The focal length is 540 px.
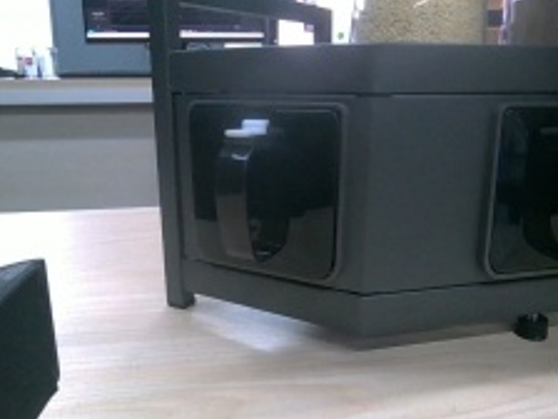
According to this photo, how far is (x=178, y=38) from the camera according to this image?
0.28 m

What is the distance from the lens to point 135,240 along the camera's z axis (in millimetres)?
488

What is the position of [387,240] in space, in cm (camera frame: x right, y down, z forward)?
(5.0, 1.5, 25.3)

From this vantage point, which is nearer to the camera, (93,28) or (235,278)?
(235,278)

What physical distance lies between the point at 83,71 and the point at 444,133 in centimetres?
181.7

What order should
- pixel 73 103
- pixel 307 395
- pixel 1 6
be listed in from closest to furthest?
1. pixel 307 395
2. pixel 73 103
3. pixel 1 6

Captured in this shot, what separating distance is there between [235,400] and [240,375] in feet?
0.07

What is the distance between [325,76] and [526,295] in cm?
15.8

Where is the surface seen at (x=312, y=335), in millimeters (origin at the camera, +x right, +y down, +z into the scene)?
(19, 70, 299)

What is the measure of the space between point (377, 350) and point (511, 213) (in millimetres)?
96

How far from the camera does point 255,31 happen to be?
1.208 feet

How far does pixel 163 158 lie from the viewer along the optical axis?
0.30 metres

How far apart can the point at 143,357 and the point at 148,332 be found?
3.1 cm

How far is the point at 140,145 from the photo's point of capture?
5.265 feet

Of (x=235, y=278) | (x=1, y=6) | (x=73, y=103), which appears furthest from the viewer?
(x=1, y=6)

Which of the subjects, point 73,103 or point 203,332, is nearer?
point 203,332

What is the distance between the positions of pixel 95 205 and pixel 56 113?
286 millimetres

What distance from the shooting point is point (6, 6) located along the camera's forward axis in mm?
3570

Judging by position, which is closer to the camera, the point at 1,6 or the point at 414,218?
the point at 414,218

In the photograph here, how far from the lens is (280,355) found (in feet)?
0.90

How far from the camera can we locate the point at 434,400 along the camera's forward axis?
0.23m

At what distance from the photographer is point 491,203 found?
0.866 feet

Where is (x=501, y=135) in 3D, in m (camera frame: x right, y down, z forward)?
(0.103, -0.034, 0.258)
